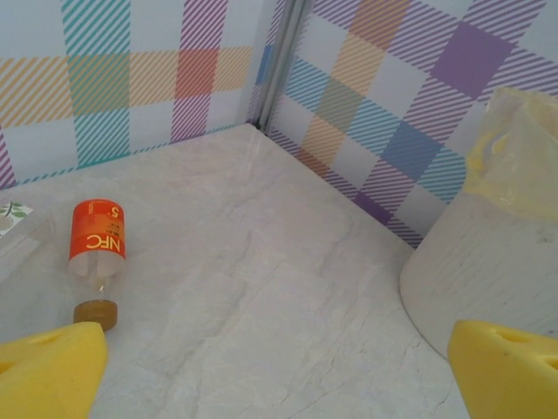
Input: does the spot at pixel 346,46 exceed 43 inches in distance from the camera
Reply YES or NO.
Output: NO
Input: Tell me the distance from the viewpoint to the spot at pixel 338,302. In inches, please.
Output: 19.2 inches
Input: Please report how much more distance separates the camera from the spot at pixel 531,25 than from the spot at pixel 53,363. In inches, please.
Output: 15.8 inches
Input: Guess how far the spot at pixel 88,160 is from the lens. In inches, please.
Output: 21.7 inches
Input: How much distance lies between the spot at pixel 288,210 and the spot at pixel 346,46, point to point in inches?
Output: 13.3 inches
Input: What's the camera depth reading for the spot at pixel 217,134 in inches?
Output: 28.0 inches
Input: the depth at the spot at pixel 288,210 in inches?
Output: 23.7 inches
